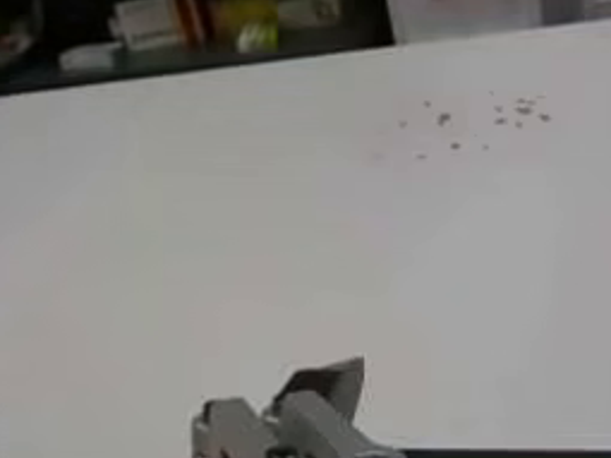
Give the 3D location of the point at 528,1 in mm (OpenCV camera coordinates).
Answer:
(432, -445, 1464)

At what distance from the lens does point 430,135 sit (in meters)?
0.508

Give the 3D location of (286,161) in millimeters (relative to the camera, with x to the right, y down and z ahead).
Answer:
(-10, -44, 529)

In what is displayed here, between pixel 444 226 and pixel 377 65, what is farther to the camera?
pixel 377 65

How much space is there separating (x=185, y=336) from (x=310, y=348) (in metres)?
0.067

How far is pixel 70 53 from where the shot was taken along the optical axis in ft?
6.356

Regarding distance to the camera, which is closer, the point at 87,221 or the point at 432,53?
the point at 87,221

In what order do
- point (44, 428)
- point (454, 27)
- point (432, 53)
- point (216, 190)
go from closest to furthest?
point (44, 428) → point (216, 190) → point (432, 53) → point (454, 27)

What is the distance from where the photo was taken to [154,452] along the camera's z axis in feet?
1.113

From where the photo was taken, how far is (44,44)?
2.087 m

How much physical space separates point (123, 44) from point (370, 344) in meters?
1.700

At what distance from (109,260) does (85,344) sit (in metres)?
0.073

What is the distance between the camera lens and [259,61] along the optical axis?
5.632ft

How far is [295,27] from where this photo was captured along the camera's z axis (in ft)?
5.996

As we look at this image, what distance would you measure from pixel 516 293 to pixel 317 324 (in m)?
0.094

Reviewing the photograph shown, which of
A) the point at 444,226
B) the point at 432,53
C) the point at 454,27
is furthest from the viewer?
the point at 454,27

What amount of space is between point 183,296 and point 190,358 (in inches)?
2.09

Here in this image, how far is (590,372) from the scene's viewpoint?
0.997 feet

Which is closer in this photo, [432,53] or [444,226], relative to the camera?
[444,226]

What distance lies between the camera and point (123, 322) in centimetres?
42.3

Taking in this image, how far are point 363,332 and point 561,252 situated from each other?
10.4cm

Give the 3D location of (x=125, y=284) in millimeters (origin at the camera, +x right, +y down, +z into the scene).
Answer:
(-92, 29, 453)

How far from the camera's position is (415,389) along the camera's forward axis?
1.065 ft
